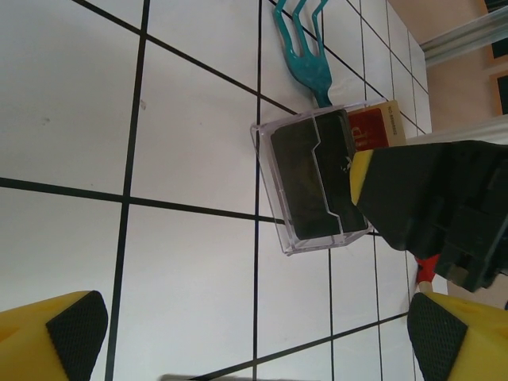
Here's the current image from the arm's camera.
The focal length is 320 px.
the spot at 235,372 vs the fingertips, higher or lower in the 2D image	lower
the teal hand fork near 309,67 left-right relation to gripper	right
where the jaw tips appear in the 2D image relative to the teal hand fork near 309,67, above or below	below
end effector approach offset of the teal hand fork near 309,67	26.1 cm
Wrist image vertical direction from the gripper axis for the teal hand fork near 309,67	up
